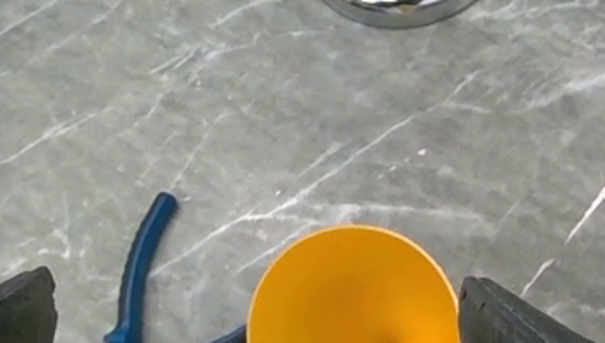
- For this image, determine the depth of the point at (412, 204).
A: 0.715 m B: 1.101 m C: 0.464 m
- C: 0.464 m
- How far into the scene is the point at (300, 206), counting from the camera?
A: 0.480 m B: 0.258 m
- A: 0.480 m
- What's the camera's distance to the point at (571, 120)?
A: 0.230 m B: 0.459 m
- B: 0.459 m
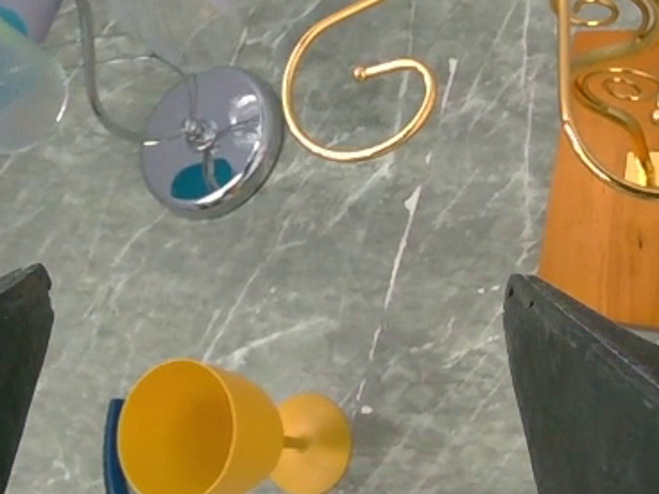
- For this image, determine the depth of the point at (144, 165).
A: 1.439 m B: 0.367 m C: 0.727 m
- C: 0.727 m
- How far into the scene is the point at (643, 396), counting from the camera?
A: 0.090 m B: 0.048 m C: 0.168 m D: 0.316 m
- A: 0.090 m
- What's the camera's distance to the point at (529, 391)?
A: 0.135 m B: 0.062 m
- A: 0.135 m
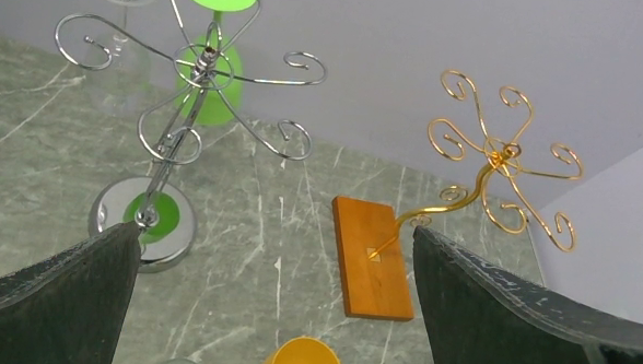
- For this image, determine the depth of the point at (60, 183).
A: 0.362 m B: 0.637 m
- B: 0.637 m
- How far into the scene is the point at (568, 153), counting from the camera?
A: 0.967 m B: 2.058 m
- A: 0.967 m
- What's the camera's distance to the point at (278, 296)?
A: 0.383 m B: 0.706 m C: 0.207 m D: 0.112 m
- B: 0.706 m
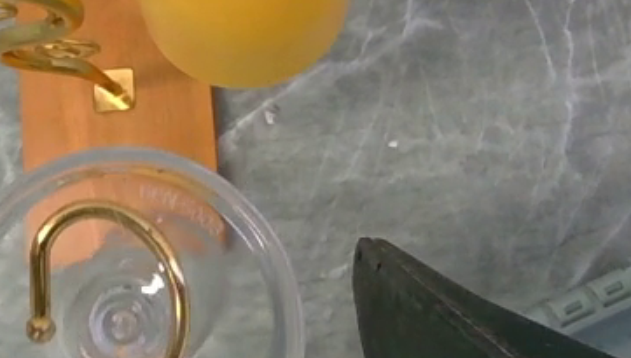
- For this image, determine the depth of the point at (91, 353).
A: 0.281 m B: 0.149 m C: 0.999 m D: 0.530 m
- B: 0.149 m
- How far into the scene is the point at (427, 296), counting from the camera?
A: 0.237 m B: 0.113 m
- B: 0.113 m
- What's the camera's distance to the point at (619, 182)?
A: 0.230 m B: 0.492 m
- B: 0.492 m
